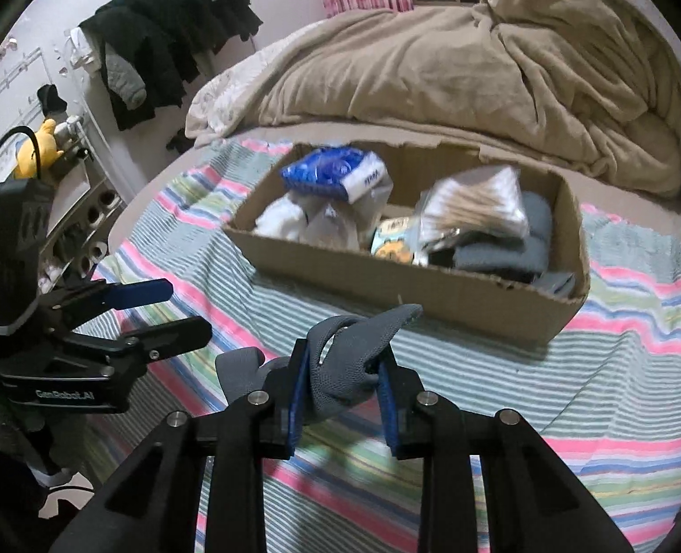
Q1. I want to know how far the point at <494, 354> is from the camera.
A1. 6.3 in

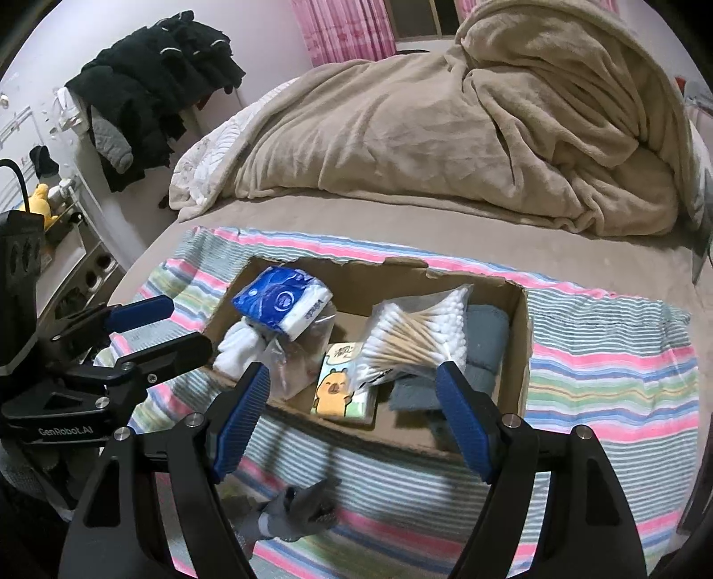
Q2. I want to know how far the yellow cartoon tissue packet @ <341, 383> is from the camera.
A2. 7.9 in

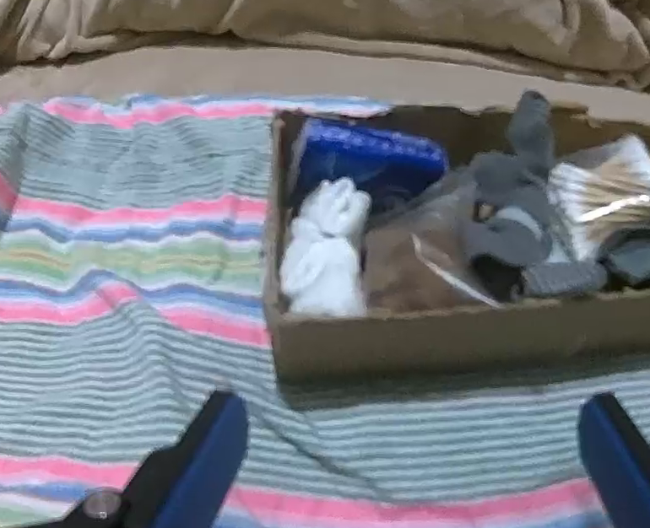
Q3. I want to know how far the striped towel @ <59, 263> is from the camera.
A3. 11.8 in

